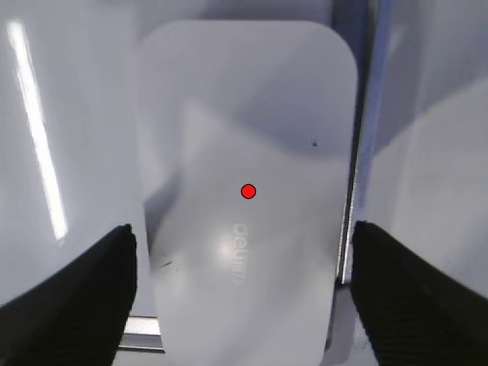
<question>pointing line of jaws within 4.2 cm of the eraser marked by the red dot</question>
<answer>Yes.</answer>
